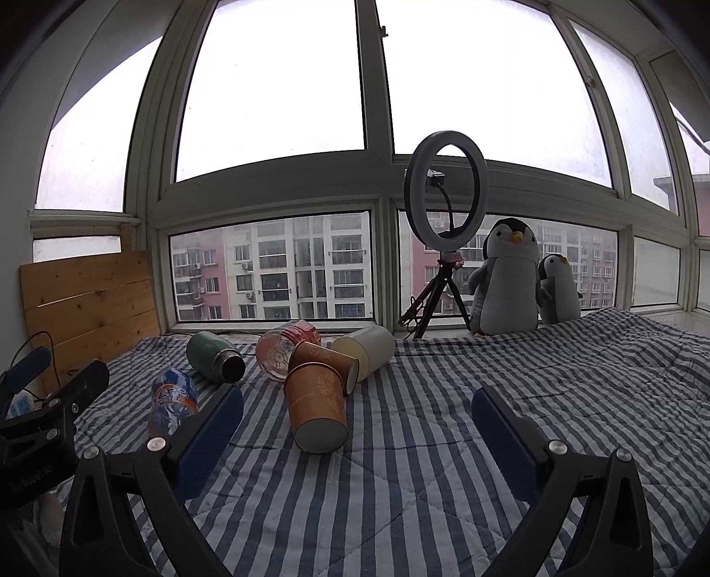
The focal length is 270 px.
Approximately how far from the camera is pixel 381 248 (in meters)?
0.657

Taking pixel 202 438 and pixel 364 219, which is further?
pixel 364 219

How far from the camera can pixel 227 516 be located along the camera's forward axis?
157mm

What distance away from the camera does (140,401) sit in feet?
1.022

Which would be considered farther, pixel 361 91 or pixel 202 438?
pixel 361 91

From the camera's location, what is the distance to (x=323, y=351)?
1.248 ft

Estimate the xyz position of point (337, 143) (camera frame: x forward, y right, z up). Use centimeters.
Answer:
(61.5, -4.6, 42.6)

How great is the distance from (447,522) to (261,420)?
24.7 cm

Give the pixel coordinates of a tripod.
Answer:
(447, 209)

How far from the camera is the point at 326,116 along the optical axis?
0.599 metres

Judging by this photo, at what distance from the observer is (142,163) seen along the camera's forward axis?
0.584 m

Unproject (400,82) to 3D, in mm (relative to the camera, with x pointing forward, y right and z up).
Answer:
(577, 127, 642)

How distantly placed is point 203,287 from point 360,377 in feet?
1.999

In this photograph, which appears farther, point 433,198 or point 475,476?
point 433,198

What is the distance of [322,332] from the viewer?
27.72 inches

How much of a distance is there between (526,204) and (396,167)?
36.8cm

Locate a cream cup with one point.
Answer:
(365, 352)

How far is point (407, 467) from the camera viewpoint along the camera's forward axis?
22.6 centimetres

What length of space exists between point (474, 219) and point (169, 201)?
837mm

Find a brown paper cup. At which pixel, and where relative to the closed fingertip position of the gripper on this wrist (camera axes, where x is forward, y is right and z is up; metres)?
(315, 411), offset (0.115, -0.039, -0.061)
